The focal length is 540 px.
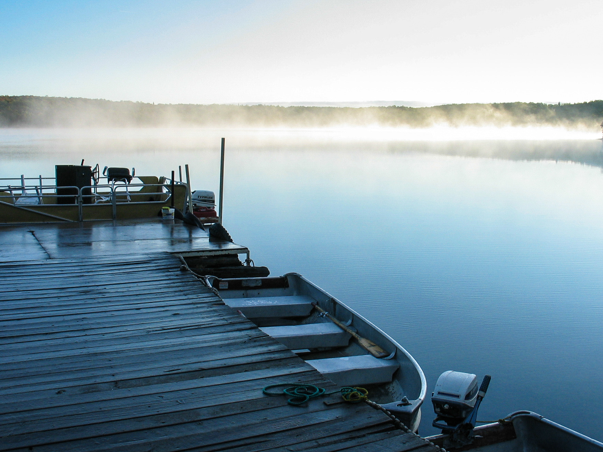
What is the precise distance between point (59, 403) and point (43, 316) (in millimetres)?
1931

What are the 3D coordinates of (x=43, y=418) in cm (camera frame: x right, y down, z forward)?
(-145, 109, 311)

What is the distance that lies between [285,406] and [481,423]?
9.63 ft

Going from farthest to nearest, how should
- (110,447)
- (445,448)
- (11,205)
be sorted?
1. (11,205)
2. (445,448)
3. (110,447)

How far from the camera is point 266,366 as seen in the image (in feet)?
12.8

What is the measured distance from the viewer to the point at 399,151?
6817 cm

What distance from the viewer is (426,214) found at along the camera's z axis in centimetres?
2057

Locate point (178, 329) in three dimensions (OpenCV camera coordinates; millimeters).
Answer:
(-1055, 890, 4710)

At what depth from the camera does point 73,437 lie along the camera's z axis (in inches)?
115

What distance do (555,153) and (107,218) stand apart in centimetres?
6105

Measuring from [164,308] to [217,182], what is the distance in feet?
86.4

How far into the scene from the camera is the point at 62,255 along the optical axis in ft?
24.7

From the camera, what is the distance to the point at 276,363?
398 cm

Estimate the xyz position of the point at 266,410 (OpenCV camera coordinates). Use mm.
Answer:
(-205, 1097, 3234)

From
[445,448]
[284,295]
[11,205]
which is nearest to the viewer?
[445,448]

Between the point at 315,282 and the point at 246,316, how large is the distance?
4.55 meters

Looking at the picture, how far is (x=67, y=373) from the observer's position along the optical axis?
375 cm

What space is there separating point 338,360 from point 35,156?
5141 cm

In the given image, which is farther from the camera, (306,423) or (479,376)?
(479,376)

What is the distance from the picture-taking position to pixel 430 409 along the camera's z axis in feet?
19.3

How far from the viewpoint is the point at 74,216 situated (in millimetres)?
10535

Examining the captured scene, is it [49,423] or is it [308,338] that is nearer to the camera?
[49,423]
